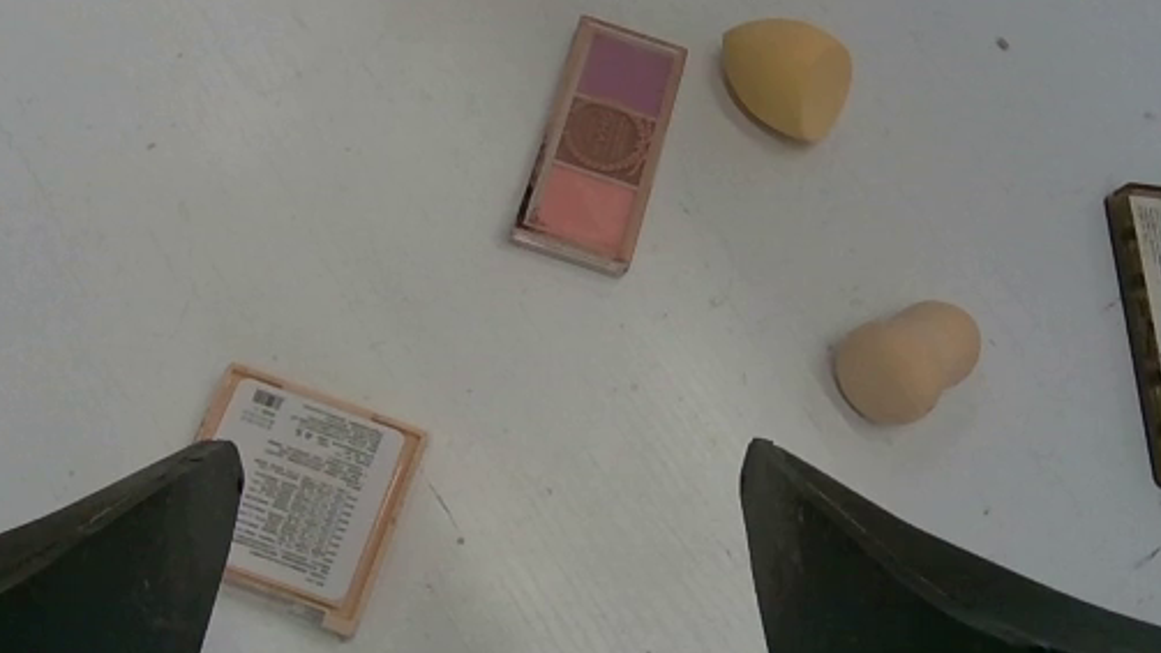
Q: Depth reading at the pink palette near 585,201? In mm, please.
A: About 344 millimeters.
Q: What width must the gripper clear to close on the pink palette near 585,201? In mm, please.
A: Maybe 45 millimeters.
